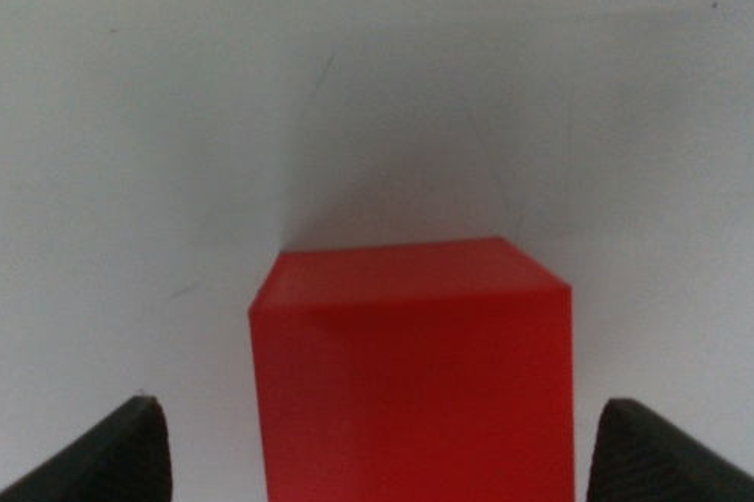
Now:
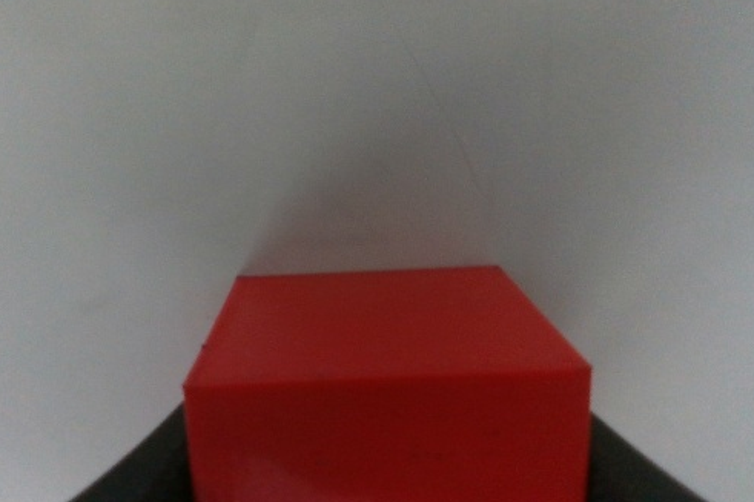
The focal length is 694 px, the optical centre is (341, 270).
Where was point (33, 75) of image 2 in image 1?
[161, 109]
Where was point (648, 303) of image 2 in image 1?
[668, 336]
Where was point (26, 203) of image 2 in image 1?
[143, 213]
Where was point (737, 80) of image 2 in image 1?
[752, 148]
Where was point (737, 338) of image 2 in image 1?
[747, 374]
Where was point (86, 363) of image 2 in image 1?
[176, 352]
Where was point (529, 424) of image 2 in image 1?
moved
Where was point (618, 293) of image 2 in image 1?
[641, 326]
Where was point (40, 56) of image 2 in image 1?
[169, 94]
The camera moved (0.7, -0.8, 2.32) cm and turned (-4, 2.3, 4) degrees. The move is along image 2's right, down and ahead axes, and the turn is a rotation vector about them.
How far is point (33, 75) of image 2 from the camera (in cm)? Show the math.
Match in image 1: (161, 109)
Lens distortion: small
Corrected for the turn = (161, 109) rotated by (4, -2.3, -4) degrees = (114, 69)
Disparity in x = 114 - 33 = 81 px
Pixels from centre = 114 - 341 = -227 px
Depth = (focal length * move right - pixels from centre * move ahead) / disparity = (694 * 0.7 - (-227) * 2.32) / 81 = (485.8 - (-526.64)) / 81 = 1012.44 / 81 = 12.5 cm
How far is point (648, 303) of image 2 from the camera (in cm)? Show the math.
Match in image 1: (668, 336)
Lens distortion: small
Corrected for the turn = (668, 336) rotated by (4, -2.3, -4) degrees = (636, 265)
Disparity in y = 265 - 303 = -38 px
Pixels from centre = 265 - 270 = -5 px
Depth = (focal length * move down - pixels from centre * move ahead) / disparity = (694 * (-0.8) - (-5) * 2.32) / (-38) = (-555.2 - (-11.6)) / (-38) = -543.6 / (-38) = 14.3 cm
